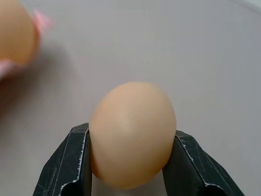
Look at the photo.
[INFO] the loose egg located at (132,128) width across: 3.4 cm
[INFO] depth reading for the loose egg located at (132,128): 7.3 cm
